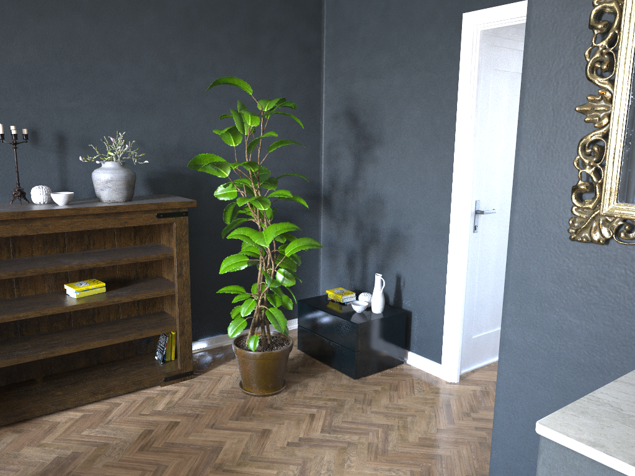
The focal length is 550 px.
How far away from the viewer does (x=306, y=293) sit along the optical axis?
4.59 meters

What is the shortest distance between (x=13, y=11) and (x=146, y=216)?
132 centimetres

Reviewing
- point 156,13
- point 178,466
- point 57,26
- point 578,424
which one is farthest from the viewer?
point 156,13

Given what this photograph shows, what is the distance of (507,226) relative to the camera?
12.5ft

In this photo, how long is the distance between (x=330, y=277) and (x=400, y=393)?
1.36 metres

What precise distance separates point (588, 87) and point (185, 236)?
2436 mm

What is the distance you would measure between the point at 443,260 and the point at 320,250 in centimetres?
131

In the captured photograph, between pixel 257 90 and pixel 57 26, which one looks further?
pixel 257 90

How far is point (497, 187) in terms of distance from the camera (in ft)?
12.0

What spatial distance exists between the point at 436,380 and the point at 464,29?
7.17 feet

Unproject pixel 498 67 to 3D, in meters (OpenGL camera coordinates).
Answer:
(1.14, 1.12, -3.44)

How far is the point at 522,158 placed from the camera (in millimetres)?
1789

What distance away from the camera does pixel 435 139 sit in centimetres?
351

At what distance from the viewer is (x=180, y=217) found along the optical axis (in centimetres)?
335

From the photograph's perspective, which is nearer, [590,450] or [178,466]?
[590,450]

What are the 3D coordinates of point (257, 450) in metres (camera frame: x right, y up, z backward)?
(-0.30, -1.03, -2.77)

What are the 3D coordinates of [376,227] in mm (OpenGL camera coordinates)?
(435, 144, -4036)

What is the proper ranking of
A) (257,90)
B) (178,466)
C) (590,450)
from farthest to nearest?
1. (257,90)
2. (178,466)
3. (590,450)

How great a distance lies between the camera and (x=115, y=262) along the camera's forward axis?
3.19m

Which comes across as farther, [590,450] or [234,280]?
[234,280]

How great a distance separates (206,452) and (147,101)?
2.19 metres

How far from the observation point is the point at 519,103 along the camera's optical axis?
5.82 ft

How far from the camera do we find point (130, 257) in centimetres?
324
